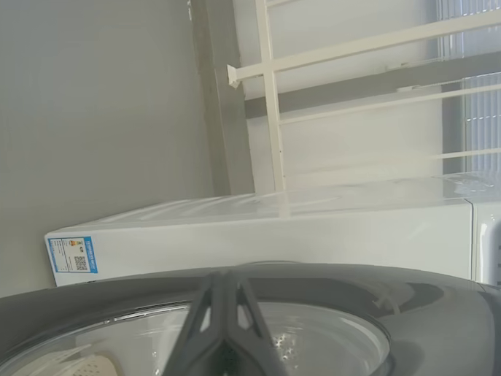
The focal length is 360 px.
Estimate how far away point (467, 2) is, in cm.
91.2
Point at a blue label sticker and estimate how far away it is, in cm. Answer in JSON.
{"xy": [70, 249], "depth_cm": 61.0}
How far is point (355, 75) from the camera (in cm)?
106.6
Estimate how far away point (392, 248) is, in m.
0.403
